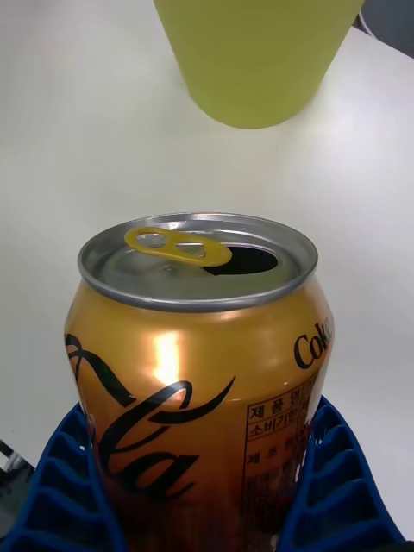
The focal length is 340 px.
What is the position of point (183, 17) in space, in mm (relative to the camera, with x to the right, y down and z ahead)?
(-14, -180, 231)

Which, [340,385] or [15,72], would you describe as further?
[15,72]

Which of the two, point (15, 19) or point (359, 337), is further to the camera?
point (15, 19)

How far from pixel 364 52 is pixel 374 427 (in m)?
0.389

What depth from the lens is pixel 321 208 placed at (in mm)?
353

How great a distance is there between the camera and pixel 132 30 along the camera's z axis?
0.399m

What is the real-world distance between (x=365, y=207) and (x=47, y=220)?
1.133ft

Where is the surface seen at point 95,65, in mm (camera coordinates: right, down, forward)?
(-129, -255, 401)

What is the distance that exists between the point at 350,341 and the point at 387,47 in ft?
1.039

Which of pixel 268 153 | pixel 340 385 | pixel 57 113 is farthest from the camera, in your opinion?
pixel 57 113

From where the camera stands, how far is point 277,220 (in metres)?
0.357

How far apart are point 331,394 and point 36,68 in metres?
0.503

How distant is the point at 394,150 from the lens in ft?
1.139

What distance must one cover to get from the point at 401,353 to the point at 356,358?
0.043 metres

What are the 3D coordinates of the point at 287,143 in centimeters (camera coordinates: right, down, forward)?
(9.1, -14.5, 36.3)

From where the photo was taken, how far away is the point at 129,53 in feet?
1.302

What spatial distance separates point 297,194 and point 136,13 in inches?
11.56

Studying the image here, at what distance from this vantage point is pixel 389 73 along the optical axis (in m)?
0.353

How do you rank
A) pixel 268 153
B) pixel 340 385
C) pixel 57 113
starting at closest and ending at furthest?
pixel 340 385 → pixel 268 153 → pixel 57 113

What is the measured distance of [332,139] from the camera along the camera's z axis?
14.06 inches

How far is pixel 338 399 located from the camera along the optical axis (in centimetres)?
33.0

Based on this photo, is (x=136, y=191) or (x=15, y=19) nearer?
(x=136, y=191)

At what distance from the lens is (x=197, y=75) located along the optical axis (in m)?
0.297
